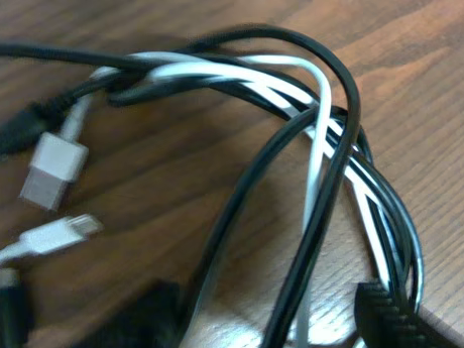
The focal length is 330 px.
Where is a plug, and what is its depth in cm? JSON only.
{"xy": [61, 154], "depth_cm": 11.8}
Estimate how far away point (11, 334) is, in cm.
11.1
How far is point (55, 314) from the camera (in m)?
0.118
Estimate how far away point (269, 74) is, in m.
0.127
